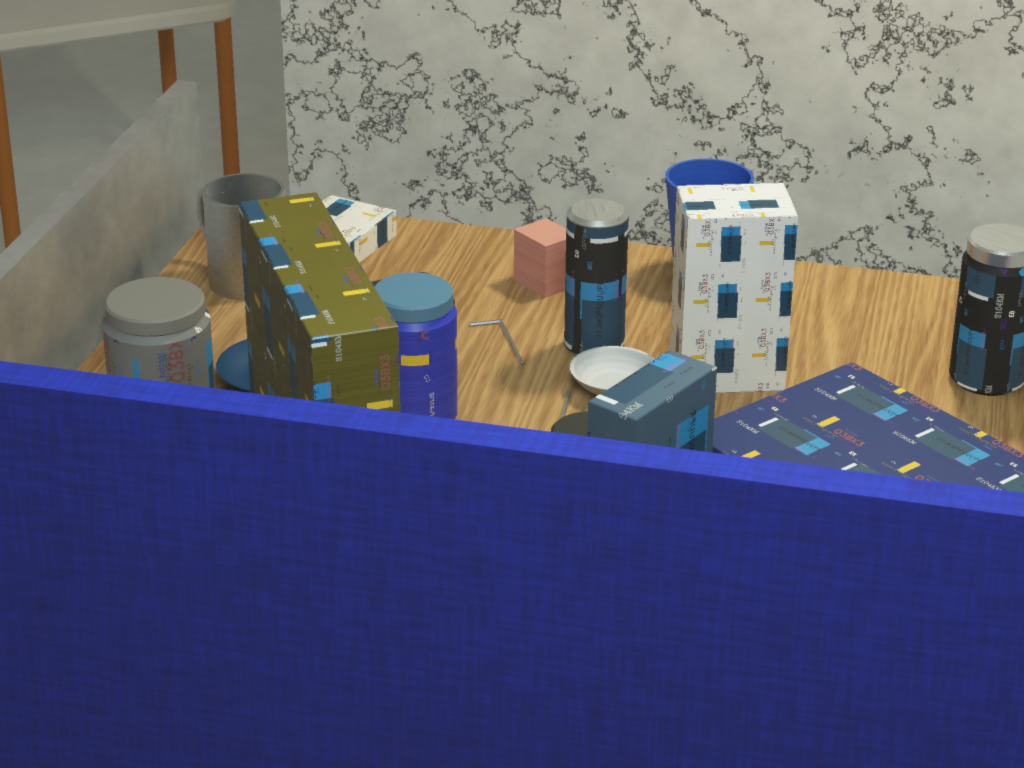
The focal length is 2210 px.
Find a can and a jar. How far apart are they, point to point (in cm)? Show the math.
Can: at (595, 275), depth ≈ 188.1 cm
Jar: at (159, 332), depth ≈ 176.9 cm
Offset in the image plane ≈ 35.7 cm
Depth offset = 188.1 − 176.9 = 11.2 cm
Straight-line distance = √(offset in the image plane² + depth offset²) = √(35.7² + 11.2²) = 37.4 cm
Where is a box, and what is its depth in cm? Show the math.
Pixel: (734, 282)
Opposite edges: (728, 391), (738, 184)
Span in the image = √((738 − 728)² + (391 − 184)²) = 207 px
Actual span ≈ 17.5 cm
Depth = focal length × actual span ÷ span in the image = 2210 × 17.5 ÷ 207 = 186.8 cm
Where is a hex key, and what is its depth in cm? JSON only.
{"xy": [506, 333], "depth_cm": 196.2}
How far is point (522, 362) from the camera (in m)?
1.916
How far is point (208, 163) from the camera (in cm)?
417.8
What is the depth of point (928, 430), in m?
1.686
